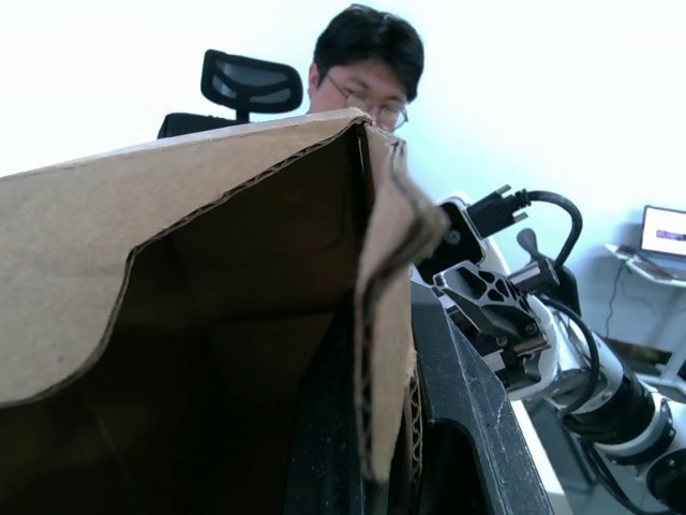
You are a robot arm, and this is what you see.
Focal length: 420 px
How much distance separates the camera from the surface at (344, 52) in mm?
760 mm.

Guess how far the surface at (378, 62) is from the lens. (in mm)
760 mm.

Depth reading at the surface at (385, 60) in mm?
758 mm.

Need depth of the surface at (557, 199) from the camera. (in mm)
237 mm.

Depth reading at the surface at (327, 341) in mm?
75 mm.

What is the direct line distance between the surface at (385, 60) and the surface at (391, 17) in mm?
77 mm.

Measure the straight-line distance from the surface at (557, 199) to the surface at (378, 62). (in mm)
615 mm.

